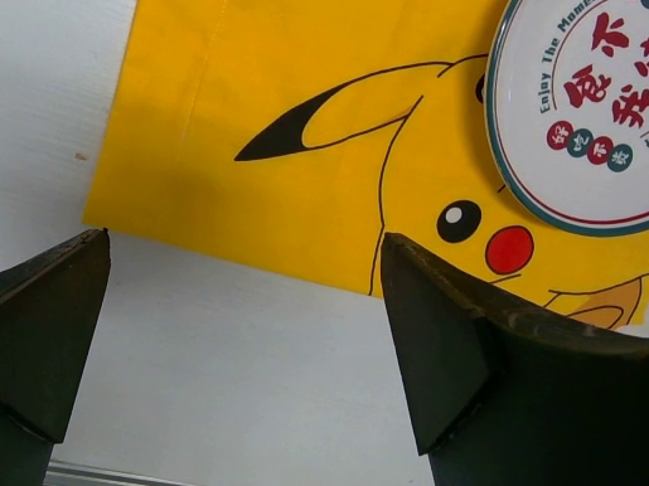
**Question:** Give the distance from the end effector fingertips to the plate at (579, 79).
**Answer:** Something like 0.262 meters.

